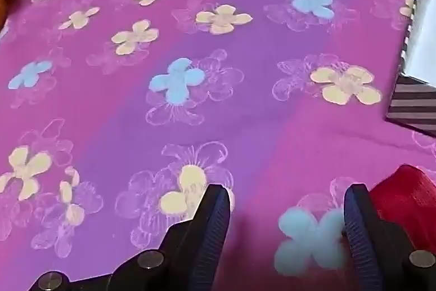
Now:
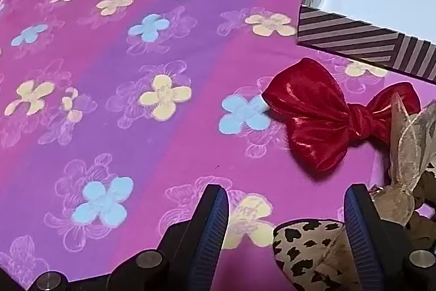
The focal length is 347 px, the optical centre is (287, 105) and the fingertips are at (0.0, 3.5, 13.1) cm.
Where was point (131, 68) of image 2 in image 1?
[150, 149]
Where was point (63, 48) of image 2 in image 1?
[66, 102]
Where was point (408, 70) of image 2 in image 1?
out of view
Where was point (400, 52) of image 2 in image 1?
out of view
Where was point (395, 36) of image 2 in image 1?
out of view
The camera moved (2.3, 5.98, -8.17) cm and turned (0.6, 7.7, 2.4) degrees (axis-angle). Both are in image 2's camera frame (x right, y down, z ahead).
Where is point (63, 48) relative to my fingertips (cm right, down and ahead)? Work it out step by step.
Same point in image 1: (66, 102)
Lens distortion: too large to triangulate
Estimated depth ≈ 27.1 cm
Right of the camera ≈ -20.9 cm
Down from the camera ≈ -5.3 cm
From the fingertips = (right, down, depth) - fingertips = (-20.9, -5.3, 27.1) - (0.0, 3.5, 13.1) = (-20.9, -8.8, 14.0) cm
Between the fingers? no
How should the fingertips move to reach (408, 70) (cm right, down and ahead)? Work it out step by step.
Same point in image 1: out of view, so can't triangulate
Estimated depth ≈ 26.4 cm
Right of the camera ≈ 9.6 cm
Down from the camera ≈ -2.8 cm
From the fingertips = (right, down, depth) - fingertips = (9.6, -2.8, 26.4) - (0.0, 3.5, 13.1) = (9.6, -6.3, 13.3) cm
Between the fingers? no
